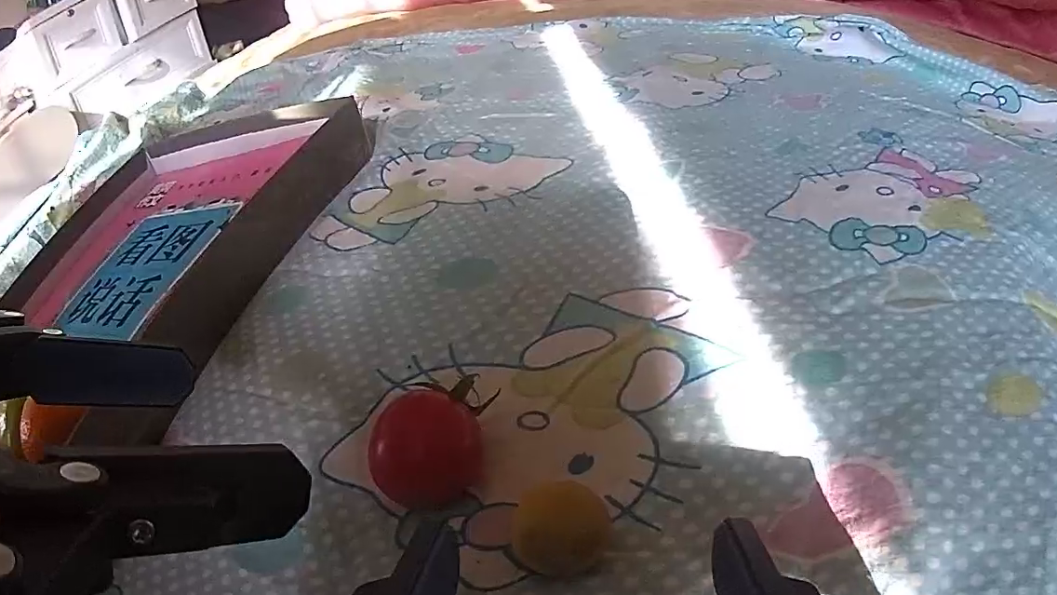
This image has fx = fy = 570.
### How wide must the gripper open to fit around the small yellow-green fruit at pixel (560, 526)? Report lengths in m.
about 0.024 m

### Looking at this photo, what's the depth of the Hello Kitty sheet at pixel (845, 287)? Report lengths in m.
about 0.186 m

